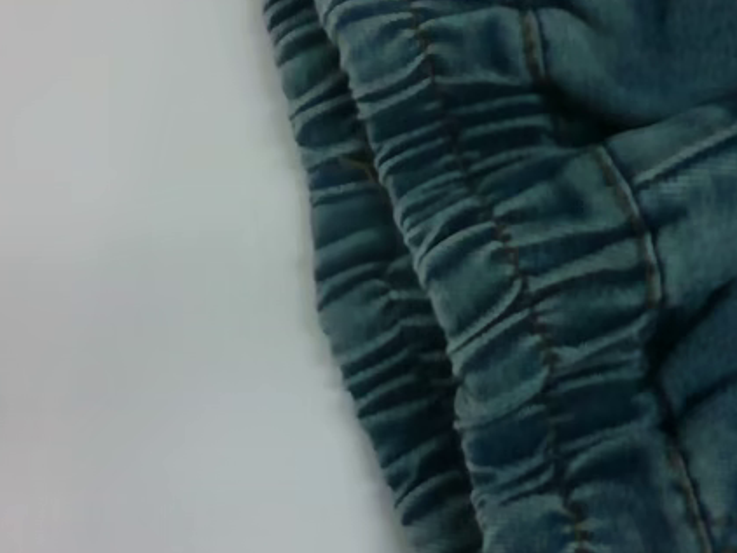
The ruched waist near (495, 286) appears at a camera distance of 202 mm.
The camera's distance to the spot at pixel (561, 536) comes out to 198 mm.
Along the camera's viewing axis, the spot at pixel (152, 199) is 233 mm out.
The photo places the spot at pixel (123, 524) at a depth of 220 mm.
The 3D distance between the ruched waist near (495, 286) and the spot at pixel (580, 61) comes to 53 mm.
